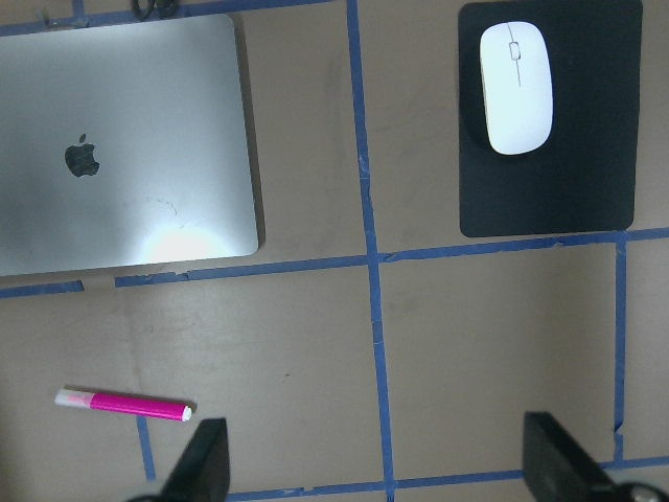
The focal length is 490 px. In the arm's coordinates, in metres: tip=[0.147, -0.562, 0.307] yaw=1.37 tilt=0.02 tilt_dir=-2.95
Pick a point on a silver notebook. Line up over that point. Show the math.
Silver notebook: pixel (127, 172)
Spot straight below the gripper: (352, 279)
Error right in the image ≈ -0.206 m
Error up in the image ≈ 0.108 m
Image right, in the arm's axes = (cos(yaw), sin(yaw)) = (cos(1.37), sin(1.37)) = (0.199, 0.980)
Image up, in the arm's axes = (-sin(yaw), cos(yaw)) = (-0.980, 0.199)
Move = error right × image right + error up × image up = -0.206 × (0.199, 0.980) + 0.108 × (-0.980, 0.199) = (-0.147, -0.180) m
Target = tip + move = (0.147, -0.562) + (-0.147, -0.180) = (0.000, -0.742) m
Length of the move = √((-0.147)² + (-0.180)²) = 0.232 m
Already lined up (within 0.02 m)? 0.232 ≥ 0.02, so no
